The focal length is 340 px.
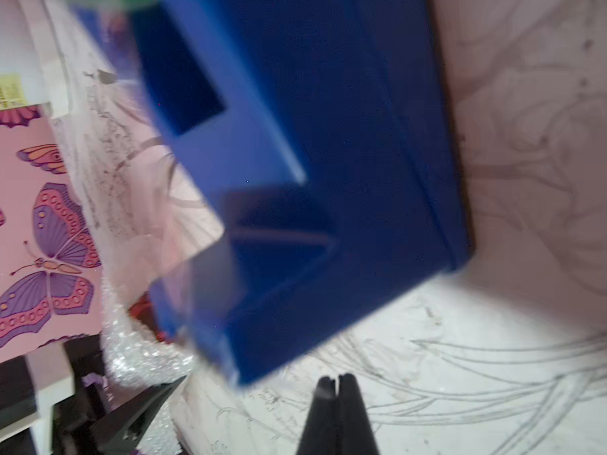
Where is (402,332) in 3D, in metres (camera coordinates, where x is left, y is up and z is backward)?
(-0.036, -0.035, -0.122)

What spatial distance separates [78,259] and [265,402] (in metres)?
0.69

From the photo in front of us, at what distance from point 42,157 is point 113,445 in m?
0.65

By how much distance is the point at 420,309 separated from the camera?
11.2 centimetres

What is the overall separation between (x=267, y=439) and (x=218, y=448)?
0.19 metres

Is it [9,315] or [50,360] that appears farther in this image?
[9,315]

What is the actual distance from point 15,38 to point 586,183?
543 mm

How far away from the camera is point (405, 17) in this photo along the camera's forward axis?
0.231 ft

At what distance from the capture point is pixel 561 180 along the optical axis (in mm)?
68

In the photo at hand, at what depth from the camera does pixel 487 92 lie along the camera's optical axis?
0.07 metres

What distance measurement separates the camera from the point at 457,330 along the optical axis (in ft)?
0.34

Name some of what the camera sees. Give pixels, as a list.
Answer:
- blue tape dispenser (305, 116)

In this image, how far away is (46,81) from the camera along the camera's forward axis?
44.2 centimetres

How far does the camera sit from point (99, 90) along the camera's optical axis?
1.100ft

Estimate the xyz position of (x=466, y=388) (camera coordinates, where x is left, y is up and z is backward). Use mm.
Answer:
(-53, -48, -107)

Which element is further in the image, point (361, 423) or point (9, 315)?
point (9, 315)

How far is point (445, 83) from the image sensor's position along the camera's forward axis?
80mm

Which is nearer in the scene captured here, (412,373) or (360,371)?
(412,373)
